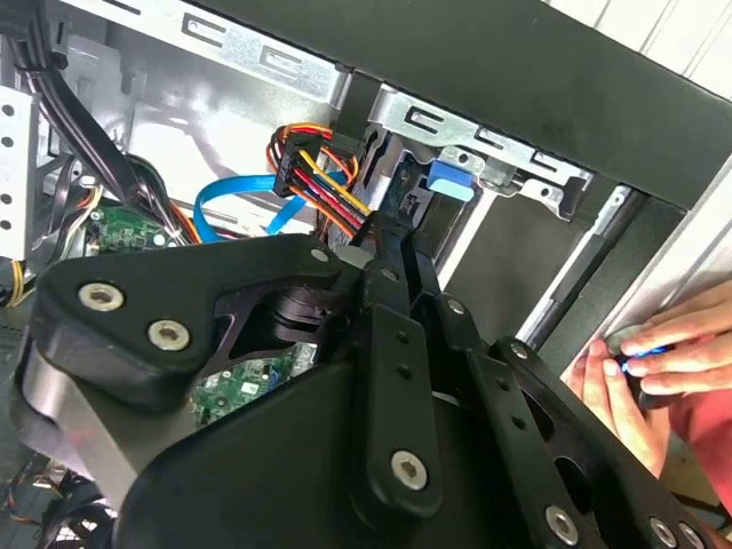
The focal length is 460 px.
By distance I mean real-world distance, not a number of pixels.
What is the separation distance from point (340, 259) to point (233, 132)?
0.721 feet

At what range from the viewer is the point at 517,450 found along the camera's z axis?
76 millimetres

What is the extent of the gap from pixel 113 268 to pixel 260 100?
0.814 feet

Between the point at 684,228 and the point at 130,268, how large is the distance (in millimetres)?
430

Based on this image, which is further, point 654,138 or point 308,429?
point 654,138

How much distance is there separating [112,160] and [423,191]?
0.129 m

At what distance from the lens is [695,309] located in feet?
1.270

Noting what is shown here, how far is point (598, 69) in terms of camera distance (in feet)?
0.447

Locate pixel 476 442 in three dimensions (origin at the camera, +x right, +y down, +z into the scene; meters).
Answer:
(0.021, 0.031, 0.083)

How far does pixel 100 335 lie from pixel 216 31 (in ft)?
0.324

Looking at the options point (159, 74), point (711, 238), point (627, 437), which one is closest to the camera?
point (159, 74)

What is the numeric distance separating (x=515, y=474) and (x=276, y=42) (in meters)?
0.123

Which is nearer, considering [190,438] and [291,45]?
[190,438]

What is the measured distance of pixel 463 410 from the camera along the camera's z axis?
91 millimetres

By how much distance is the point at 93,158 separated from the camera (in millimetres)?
182

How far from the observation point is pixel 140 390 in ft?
0.212

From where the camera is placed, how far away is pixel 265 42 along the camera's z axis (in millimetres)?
128

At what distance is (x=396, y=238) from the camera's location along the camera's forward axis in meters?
0.146

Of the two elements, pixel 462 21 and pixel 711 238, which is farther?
pixel 711 238

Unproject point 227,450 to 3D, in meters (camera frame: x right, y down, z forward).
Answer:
(-0.019, 0.024, 0.061)

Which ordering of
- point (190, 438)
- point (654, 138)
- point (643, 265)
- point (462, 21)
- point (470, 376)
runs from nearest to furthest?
point (190, 438)
point (470, 376)
point (462, 21)
point (654, 138)
point (643, 265)

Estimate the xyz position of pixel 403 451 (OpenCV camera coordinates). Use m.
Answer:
(0.006, 0.026, 0.065)

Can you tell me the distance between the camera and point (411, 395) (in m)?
0.077
